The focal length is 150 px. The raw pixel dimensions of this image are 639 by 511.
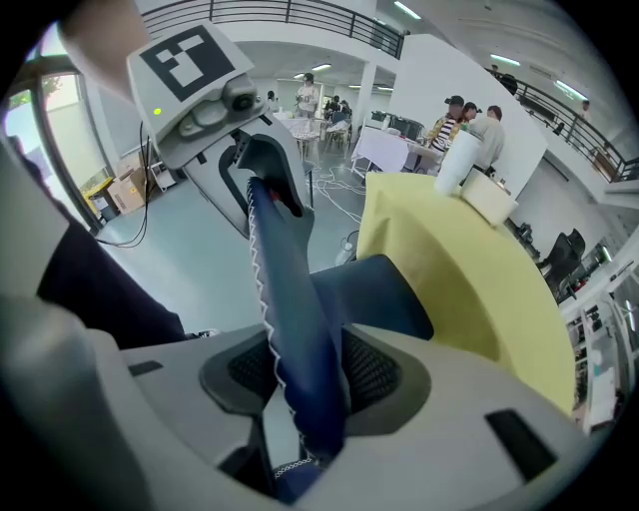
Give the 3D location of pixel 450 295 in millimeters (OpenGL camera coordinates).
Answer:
(268, -94, -237)

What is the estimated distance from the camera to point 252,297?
3.038 ft

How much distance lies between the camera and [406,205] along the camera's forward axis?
1.124 ft

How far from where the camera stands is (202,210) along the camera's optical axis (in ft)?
4.64

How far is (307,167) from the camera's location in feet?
3.98

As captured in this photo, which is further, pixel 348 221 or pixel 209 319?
pixel 348 221

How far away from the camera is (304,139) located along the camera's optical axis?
5.947ft

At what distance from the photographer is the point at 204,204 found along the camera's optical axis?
1.48m

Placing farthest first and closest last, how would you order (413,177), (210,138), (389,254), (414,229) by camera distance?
1. (413,177)
2. (389,254)
3. (414,229)
4. (210,138)

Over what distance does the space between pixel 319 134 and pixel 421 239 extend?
7.475 feet

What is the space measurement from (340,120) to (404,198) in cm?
392.2

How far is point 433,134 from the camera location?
4.153 feet

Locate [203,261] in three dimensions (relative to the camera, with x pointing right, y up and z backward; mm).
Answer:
(-912, -103, -1038)

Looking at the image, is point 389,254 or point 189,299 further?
point 189,299

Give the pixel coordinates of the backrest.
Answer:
[298,338]

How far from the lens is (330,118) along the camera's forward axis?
10.069 ft

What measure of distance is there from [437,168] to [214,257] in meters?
2.43

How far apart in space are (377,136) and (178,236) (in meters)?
2.29
